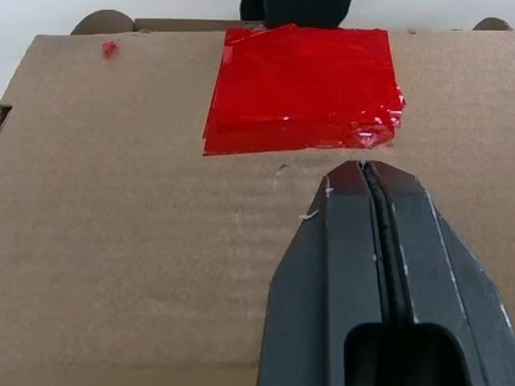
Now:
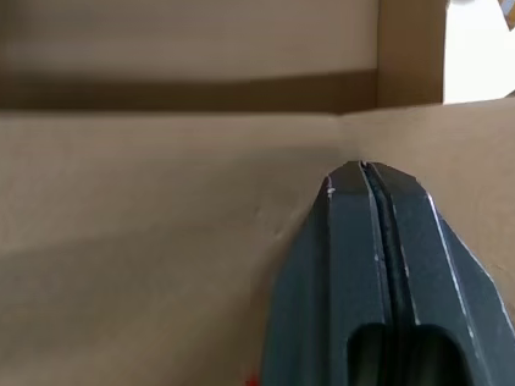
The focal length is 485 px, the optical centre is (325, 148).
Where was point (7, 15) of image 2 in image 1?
out of view
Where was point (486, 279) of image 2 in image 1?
on the gripper
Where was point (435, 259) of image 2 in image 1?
on the gripper
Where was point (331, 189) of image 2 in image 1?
on the gripper
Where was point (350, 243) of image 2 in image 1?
on the gripper
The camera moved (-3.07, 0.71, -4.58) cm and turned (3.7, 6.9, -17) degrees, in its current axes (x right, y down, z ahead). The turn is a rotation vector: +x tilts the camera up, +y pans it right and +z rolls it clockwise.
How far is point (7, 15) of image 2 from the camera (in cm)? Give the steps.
Same point in image 1: out of view, so can't triangulate
Depth ≈ 13.7 cm
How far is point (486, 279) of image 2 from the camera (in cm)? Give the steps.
Same point in image 1: it moves with the camera, so can't triangulate
Depth ≈ 6.5 cm
